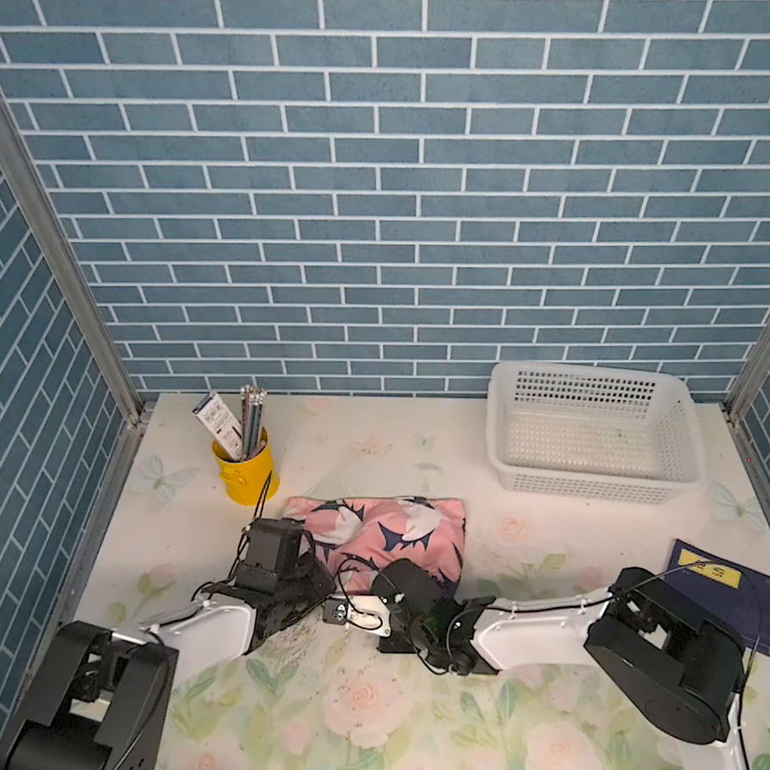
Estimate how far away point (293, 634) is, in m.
0.933
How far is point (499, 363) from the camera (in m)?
1.166
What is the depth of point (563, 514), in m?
1.073
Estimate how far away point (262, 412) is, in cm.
101.0
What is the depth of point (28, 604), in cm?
92.8
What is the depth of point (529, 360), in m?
1.175
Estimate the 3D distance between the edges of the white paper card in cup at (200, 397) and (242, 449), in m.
0.109
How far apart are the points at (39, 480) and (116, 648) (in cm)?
57.6
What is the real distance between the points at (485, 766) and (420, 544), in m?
0.328
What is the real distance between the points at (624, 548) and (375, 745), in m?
0.497
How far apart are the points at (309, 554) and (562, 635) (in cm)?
39.3
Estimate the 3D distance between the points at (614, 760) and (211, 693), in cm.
54.7
